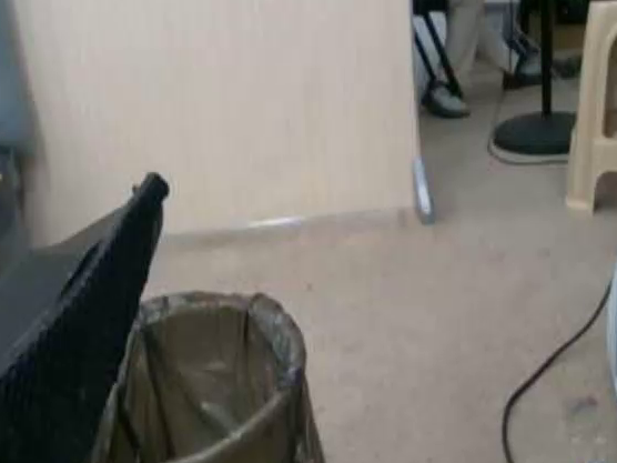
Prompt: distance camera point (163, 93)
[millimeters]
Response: Around 1577 millimeters

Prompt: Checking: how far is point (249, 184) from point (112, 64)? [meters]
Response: Around 0.454 meters

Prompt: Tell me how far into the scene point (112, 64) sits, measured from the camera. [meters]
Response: Around 1.570 meters

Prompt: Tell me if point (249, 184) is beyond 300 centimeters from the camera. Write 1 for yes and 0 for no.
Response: 0

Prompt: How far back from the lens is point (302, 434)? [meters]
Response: Around 0.524 meters

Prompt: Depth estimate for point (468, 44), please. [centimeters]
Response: Around 242.8 centimeters

